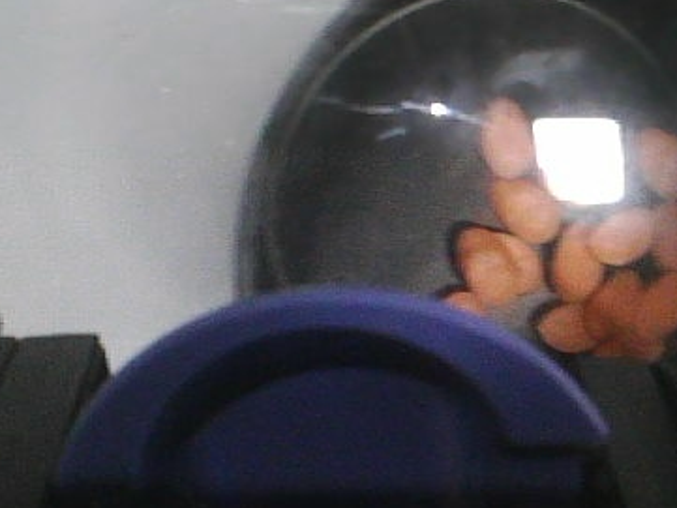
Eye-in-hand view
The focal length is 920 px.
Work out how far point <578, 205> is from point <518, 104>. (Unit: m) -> 0.039
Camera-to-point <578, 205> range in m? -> 0.306
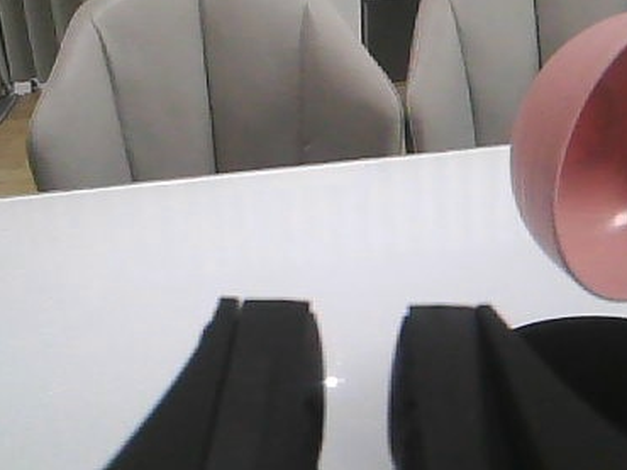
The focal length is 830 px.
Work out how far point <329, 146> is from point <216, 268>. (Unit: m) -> 0.479
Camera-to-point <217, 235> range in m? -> 0.790
